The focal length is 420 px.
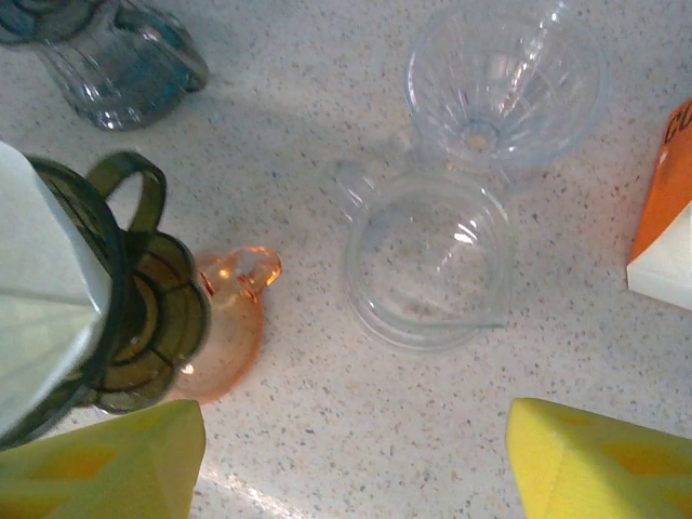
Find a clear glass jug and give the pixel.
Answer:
[427, 261]

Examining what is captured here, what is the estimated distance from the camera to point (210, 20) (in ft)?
1.164

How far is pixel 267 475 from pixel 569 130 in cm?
27.5

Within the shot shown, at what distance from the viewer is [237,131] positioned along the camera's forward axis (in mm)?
330

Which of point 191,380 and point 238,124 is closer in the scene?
point 191,380

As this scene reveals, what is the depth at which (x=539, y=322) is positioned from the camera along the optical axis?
0.276m

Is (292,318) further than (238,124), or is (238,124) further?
(238,124)

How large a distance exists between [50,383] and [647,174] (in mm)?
350

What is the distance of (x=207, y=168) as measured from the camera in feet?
1.073

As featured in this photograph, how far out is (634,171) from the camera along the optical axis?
0.947ft

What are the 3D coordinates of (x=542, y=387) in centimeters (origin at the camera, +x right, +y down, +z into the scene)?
(12.4, 7.9, 26.8)

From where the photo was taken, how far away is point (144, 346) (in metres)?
0.207

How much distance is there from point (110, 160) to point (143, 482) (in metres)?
0.131

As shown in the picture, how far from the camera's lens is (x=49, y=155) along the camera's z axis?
34.6cm

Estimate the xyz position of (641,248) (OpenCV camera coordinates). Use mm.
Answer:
(180, -10, 256)

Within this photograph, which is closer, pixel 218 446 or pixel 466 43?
pixel 466 43

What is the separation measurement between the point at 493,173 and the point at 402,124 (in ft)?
0.248

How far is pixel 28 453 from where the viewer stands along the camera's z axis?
0.223ft

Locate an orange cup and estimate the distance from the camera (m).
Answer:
(233, 314), 0.300 m
